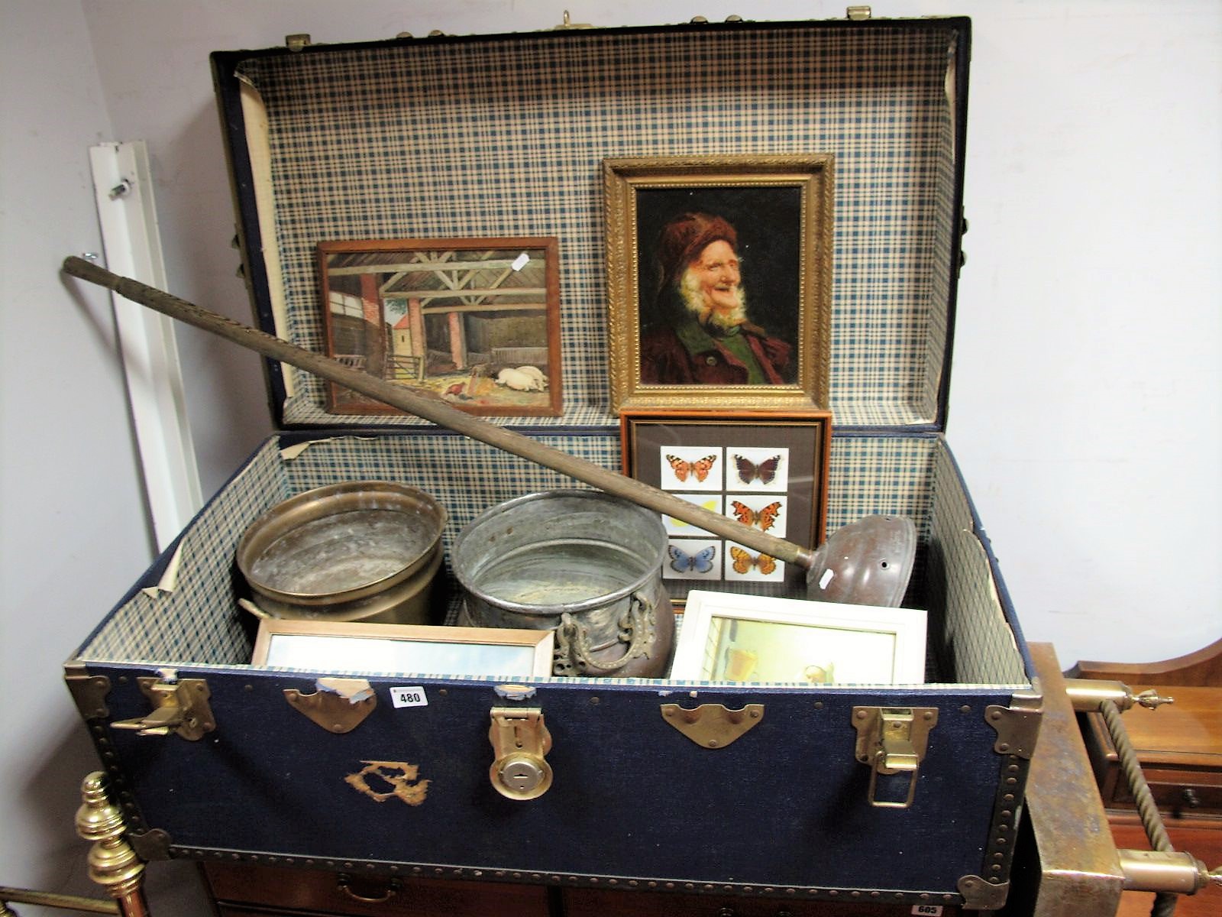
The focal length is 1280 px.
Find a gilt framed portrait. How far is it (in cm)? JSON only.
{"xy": [720, 281], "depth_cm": 142.9}
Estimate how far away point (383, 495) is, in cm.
151.4
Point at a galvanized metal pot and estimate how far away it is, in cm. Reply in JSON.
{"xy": [573, 578], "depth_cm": 152.9}
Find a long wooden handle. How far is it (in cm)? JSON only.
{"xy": [437, 415], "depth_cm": 139.9}
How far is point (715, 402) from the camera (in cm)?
146.9
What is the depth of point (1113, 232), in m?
1.415
